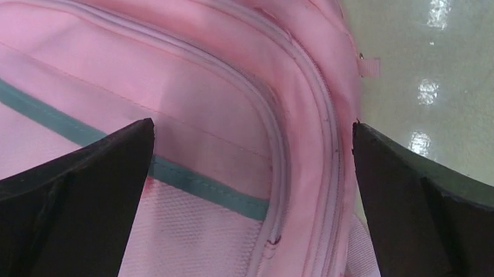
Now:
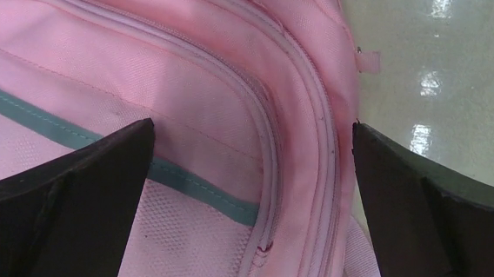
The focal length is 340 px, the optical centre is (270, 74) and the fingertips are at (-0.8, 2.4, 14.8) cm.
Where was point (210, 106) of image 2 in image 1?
[220, 109]
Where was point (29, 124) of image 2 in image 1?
[52, 126]
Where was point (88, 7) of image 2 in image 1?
[108, 17]
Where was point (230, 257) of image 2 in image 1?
[242, 250]
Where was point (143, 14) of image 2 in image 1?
[159, 23]
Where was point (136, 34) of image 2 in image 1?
[151, 41]
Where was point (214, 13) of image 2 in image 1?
[226, 22]
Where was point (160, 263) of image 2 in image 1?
[175, 256]
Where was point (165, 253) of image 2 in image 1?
[180, 247]
